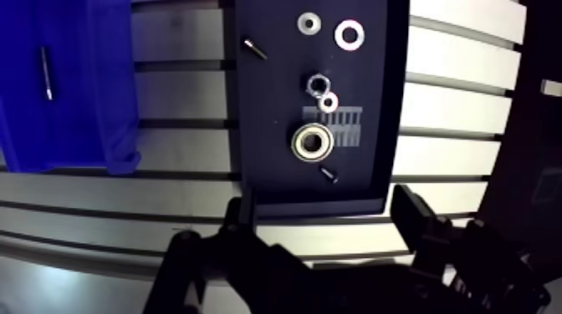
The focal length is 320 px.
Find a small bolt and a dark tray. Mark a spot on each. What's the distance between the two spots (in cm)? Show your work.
Small bolt: at (332, 177), depth ≈ 27.5 cm
Dark tray: at (295, 192), depth ≈ 28.7 cm
Gap across the image ≈ 3.4 cm
Depth gap = 28.7 − 27.5 = 1.2 cm
Straight-line distance = √(gap across the image² + depth gap²) = √(3.4² + 1.2²) = 3.6 cm
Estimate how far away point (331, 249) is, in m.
0.330
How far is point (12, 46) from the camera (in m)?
0.180
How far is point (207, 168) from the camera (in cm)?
28.2
